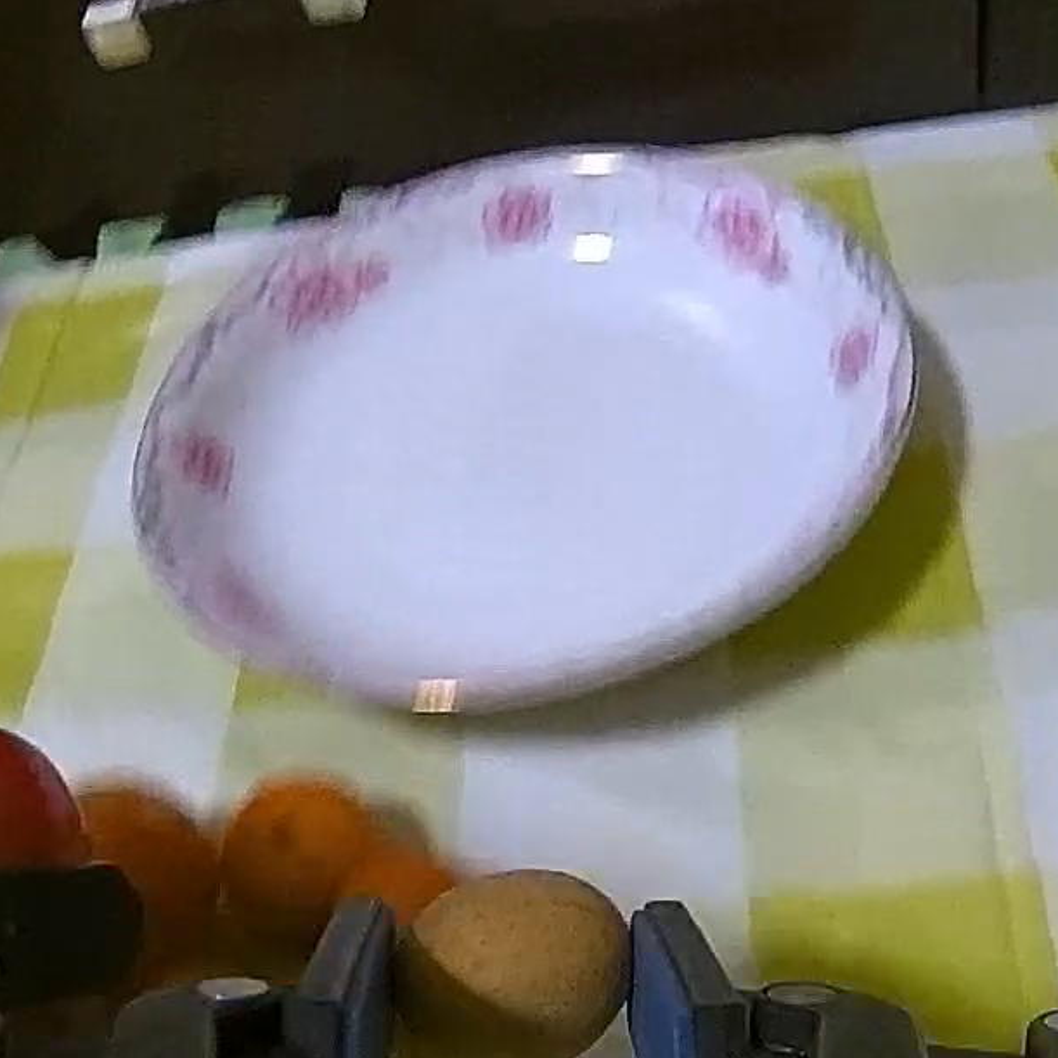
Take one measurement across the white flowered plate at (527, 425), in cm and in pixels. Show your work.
True span ~ 18.1 cm
Edge pixels: (146, 554), (901, 302)
Span in pixels = sqrt((901 - 146)**2 + (554 - 302)**2) = 796 px
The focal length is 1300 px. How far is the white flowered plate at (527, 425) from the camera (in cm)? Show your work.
Depth = focal length * true span / span in pixels = 1300 * 18.1 / 796 = 29.6 cm
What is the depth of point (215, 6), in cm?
35.1
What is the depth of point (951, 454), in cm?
29.1
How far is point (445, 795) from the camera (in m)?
0.27
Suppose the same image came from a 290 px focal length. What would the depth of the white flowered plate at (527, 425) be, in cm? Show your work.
Depth = focal length * true span / span in pixels = 290 * 18.1 / 796 = 6.6 cm
